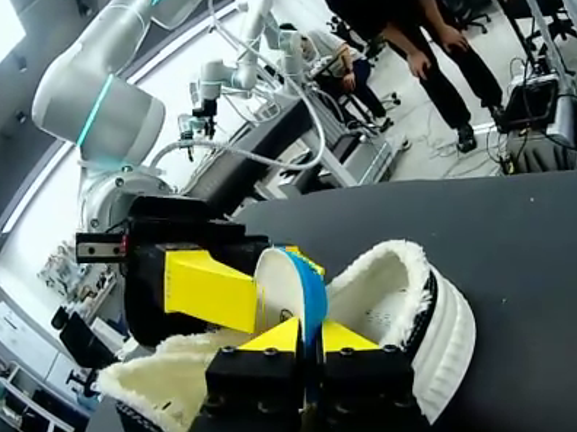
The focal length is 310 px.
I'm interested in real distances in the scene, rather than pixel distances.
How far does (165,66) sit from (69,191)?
2444mm

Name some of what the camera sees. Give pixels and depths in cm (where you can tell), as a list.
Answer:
- white-and-blue insole [297, 282]
- shoe [411, 304]: 11.1 cm

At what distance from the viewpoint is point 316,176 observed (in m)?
2.04

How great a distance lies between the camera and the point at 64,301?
363.8 cm

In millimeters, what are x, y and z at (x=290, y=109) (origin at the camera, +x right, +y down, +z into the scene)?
(5, -469, 1304)

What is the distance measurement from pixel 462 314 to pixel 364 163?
66.47 inches

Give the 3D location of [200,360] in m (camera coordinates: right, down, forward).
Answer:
(-0.039, 0.062, 0.120)

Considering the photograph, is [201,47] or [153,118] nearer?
[153,118]

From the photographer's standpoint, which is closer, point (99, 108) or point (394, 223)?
point (394, 223)

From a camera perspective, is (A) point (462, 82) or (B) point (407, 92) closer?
(A) point (462, 82)

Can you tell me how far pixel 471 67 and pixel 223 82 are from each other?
1.17m

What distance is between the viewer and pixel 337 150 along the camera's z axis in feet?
5.78

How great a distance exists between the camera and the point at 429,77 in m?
1.27

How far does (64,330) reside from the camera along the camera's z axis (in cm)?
250.4

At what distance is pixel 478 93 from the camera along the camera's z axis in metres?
1.25

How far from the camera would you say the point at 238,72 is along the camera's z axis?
127.0 cm

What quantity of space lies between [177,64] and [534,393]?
5.25 m

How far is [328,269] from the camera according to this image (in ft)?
0.86
